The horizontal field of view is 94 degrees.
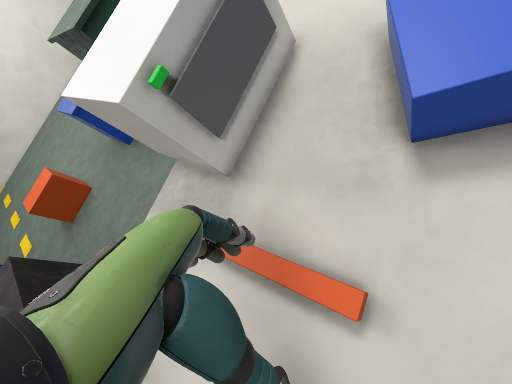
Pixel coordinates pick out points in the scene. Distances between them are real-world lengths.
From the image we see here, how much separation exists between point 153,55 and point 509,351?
536 mm

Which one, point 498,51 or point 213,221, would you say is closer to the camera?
point 213,221

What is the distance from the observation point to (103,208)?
248.4 centimetres

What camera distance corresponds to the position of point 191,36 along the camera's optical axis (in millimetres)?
370

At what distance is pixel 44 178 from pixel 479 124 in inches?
133.25

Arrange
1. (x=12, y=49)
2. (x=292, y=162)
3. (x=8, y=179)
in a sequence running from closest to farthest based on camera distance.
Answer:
(x=292, y=162) → (x=12, y=49) → (x=8, y=179)

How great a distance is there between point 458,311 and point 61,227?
3621 mm

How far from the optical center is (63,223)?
9.343 feet

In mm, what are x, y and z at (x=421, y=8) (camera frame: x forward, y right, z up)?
(307, 213, 236)

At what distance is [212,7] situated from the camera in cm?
38.3

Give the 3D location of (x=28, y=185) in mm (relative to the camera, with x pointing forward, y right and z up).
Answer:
(4091, -3894, 111)

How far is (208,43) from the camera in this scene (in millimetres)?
381

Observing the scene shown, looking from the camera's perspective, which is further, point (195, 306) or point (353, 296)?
point (353, 296)

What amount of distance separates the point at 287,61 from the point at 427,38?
31.9 cm

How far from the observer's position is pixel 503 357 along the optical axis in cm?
23.6

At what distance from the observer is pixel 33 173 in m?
4.190

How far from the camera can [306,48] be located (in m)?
0.536

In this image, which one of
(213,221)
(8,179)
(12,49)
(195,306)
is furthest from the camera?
(8,179)

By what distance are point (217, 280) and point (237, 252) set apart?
0.250 m

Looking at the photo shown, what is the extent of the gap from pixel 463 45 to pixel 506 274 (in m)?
0.253

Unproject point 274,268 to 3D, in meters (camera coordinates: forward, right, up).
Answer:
(0.359, 0.028, -0.115)

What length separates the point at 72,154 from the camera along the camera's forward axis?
3.528 metres
